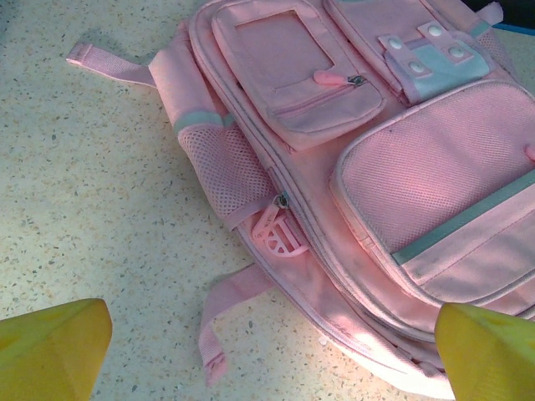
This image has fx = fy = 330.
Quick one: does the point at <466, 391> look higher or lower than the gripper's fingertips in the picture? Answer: Lower.
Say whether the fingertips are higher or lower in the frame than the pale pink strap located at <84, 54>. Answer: Lower.
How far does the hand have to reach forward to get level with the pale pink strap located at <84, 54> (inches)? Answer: 10.7 inches.
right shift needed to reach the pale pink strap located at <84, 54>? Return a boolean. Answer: False
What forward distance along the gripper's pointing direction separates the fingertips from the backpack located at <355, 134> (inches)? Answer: 7.9 inches.
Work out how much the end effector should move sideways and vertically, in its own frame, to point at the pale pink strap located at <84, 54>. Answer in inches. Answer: 7.3 inches to the left, then 2.2 inches up.
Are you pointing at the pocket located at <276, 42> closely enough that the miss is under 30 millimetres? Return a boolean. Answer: False
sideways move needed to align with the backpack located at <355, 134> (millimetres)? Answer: 69 millimetres to the right.
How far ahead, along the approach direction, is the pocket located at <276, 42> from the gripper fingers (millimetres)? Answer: 266 millimetres.
